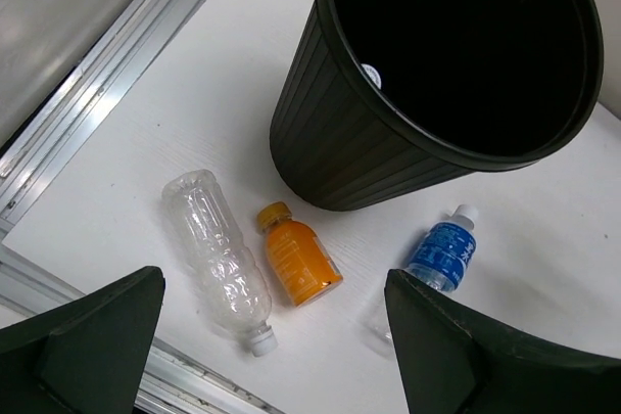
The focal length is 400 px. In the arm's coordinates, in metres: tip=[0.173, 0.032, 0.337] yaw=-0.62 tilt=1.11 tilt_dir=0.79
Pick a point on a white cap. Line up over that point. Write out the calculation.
White cap: at (264, 342)
Going straight down, the gripper lands at: (198, 300)
Offset right in the image ≈ 0.067 m
Offset up in the image ≈ -0.046 m
Image right, in the arm's axes = (cos(yaw), sin(yaw)) = (cos(-0.62), sin(-0.62)) = (0.814, -0.581)
Image up, in the arm's axes = (-sin(yaw), cos(yaw)) = (0.581, 0.814)
Move = offset right * image right + offset up * image up = 0.067 * (0.814, -0.581) + (-0.046) * (0.581, 0.814) = (0.028, -0.076) m
Goal = tip + move = (0.173, 0.032) + (0.028, -0.076) = (0.201, -0.044) m
Distance to move = sqrt(0.028^2 + (-0.076)^2) = 0.081 m
Lined up before the move (within 0.02 m)? 0.081 >= 0.02, so no
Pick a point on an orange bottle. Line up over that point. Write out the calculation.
Orange bottle: at (299, 259)
Going straight down, the gripper lands at: (198, 300)
Offset right in the image ≈ 0.100 m
Offset up in the image ≈ 0.043 m
Image right, in the arm's axes = (cos(yaw), sin(yaw)) = (cos(-0.62), sin(-0.62)) = (0.814, -0.581)
Image up, in the arm's axes = (-sin(yaw), cos(yaw)) = (0.581, 0.814)
Move = offset right * image right + offset up * image up = 0.100 * (0.814, -0.581) + 0.043 * (0.581, 0.814) = (0.106, -0.023) m
Goal = tip + move = (0.173, 0.032) + (0.106, -0.023) = (0.279, 0.009) m
Distance to move = sqrt(0.106^2 + (-0.023)^2) = 0.108 m
Lined up before the move (within 0.02 m)? 0.108 >= 0.02, so no
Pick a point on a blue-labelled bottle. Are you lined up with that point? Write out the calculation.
Blue-labelled bottle: at (440, 259)
Going straight down, the gripper lands at: (198, 300)
Offset right in the image ≈ 0.284 m
Offset up in the image ≈ 0.051 m
Image right, in the arm's axes = (cos(yaw), sin(yaw)) = (cos(-0.62), sin(-0.62)) = (0.814, -0.581)
Image up, in the arm's axes = (-sin(yaw), cos(yaw)) = (0.581, 0.814)
Move = offset right * image right + offset up * image up = 0.284 * (0.814, -0.581) + 0.051 * (0.581, 0.814) = (0.261, -0.123) m
Goal = tip + move = (0.173, 0.032) + (0.261, -0.123) = (0.434, -0.091) m
Distance to move = sqrt(0.261^2 + (-0.123)^2) = 0.289 m
Lined up (within 0.02 m)? 0.289 >= 0.02, so no
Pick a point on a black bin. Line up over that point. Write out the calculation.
Black bin: at (488, 69)
Going straight down, the gripper lands at: (198, 300)
Offset right in the image ≈ 0.255 m
Offset up in the image ≈ 0.221 m
Image right, in the arm's axes = (cos(yaw), sin(yaw)) = (cos(-0.62), sin(-0.62)) = (0.814, -0.581)
Image up, in the arm's axes = (-sin(yaw), cos(yaw)) = (0.581, 0.814)
Move = offset right * image right + offset up * image up = 0.255 * (0.814, -0.581) + 0.221 * (0.581, 0.814) = (0.336, 0.032) m
Goal = tip + move = (0.173, 0.032) + (0.336, 0.032) = (0.509, 0.064) m
Distance to move = sqrt(0.336^2 + 0.032^2) = 0.338 m
Lined up before the move (within 0.02 m)? 0.338 >= 0.02, so no
